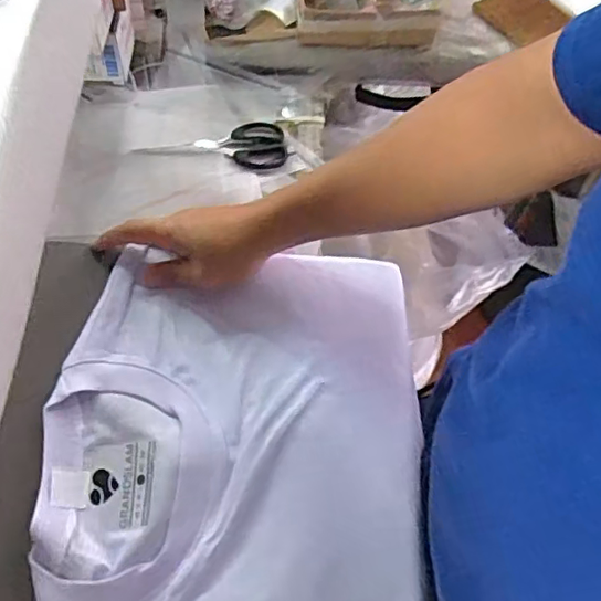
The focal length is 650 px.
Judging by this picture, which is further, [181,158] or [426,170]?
[181,158]

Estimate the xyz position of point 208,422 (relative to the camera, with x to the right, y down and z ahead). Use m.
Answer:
(-0.069, 0.089, 0.489)

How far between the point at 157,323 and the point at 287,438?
13.9cm

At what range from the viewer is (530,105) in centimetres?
39.4

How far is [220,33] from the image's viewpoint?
2.750 ft

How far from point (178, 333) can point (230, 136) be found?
34.3 cm

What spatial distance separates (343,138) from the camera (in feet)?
3.90

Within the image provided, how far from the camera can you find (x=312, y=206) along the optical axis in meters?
0.49

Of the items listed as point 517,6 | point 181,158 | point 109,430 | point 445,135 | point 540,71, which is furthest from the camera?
point 517,6

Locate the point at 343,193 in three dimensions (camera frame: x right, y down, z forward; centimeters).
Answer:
(3.1, -7.9, 48.0)

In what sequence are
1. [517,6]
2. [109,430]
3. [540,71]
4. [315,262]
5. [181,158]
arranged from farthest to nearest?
[517,6]
[181,158]
[315,262]
[109,430]
[540,71]

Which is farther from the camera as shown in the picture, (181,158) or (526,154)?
(181,158)

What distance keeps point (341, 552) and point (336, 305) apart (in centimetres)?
18.3

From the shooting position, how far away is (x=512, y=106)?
399mm

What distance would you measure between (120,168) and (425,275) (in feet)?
2.08

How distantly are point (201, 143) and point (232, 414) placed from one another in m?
0.39

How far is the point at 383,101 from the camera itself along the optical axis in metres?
0.94

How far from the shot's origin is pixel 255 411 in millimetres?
495

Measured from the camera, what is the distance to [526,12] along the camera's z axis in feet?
2.91

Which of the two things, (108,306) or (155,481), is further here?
(108,306)

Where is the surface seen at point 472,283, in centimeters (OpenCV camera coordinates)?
(27.9, -3.1, 110.7)

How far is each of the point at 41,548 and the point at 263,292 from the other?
9.70 inches

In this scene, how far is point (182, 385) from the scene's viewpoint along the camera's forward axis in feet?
1.66
